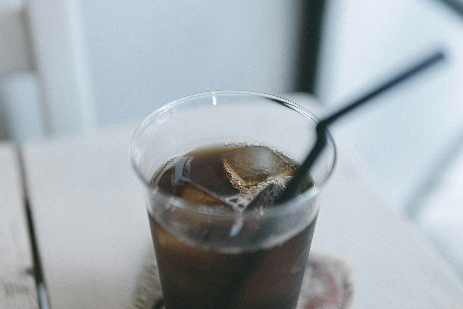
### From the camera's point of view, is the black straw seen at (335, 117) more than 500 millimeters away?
No.

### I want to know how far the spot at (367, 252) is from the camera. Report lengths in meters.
0.382 meters from the camera.

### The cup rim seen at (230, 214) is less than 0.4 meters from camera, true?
Yes.

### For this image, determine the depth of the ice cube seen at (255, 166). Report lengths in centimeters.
It's about 31.2 centimeters away.

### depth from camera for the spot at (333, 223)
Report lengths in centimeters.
It's 40.2 centimeters away.

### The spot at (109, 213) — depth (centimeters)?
40.4 centimeters or so.

